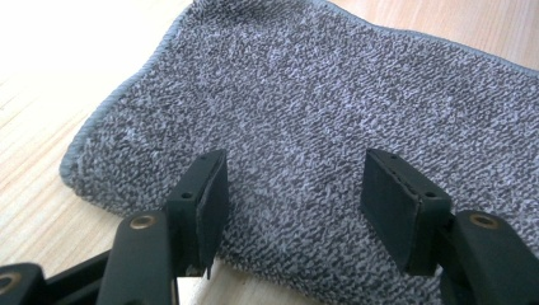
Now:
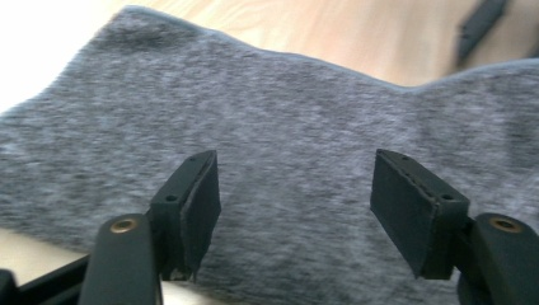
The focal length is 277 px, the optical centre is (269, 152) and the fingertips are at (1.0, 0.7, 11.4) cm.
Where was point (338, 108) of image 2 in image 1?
[476, 100]
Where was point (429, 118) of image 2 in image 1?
out of view
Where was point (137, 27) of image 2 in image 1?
out of view
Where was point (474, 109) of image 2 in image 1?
out of view
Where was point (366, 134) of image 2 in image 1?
[513, 134]
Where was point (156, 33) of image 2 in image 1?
[261, 3]
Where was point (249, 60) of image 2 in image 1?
[365, 38]
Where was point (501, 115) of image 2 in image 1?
out of view
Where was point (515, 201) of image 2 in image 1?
out of view
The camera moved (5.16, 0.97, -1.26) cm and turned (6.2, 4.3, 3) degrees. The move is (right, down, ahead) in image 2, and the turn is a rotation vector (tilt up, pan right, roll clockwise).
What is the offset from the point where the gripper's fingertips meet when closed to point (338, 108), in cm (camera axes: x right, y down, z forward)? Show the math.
In image 1: (476, 100)
Lens distortion: small
Corrected for the turn = (476, 100) rotated by (-6.2, -4.3, -3) degrees = (440, 123)
Parallax in x = 440 - 338 = 102 px
Pixels from centre = 440 - 269 = 171 px
Depth = (focal length × move right - pixels from centre × move ahead) / parallax = (277 × 5.16 - 171 × (-1.26)) / 102 = (1429.32 - (-215.46)) / 102 = 1644.78 / 102 = 16.1 cm
Right of the camera = (x - centre x) × depth / focal length = (338 - 269) × 16.1 / 277 = 4.0 cm
Down from the camera = (y - centre y) × depth / focal length = (108 - 152) × 16.1 / 277 = -2.6 cm
Offset = (right, down, depth) - fingertips = (4.0, -2.6, 16.1) - (1.0, 0.7, 11.4) = (3.0, -3.3, 4.7) cm
Is that point where the fingertips would close? no
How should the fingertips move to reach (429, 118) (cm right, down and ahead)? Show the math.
In image 1: out of view, so can't triangulate
Estimated depth ≈ 15.1 cm
Right of the camera = (x - centre x) × depth / focal length = (429 - 269) × 15.1 / 277 = 8.7 cm
Down from the camera = (y - centre y) × depth / focal length = (118 - 152) × 15.1 / 277 = -1.9 cm
Offset = (right, down, depth) - fingertips = (8.7, -1.9, 15.1) - (1.0, 0.7, 11.4) = (7.7, -2.6, 3.7) cm
Is that point where the fingertips would close? no
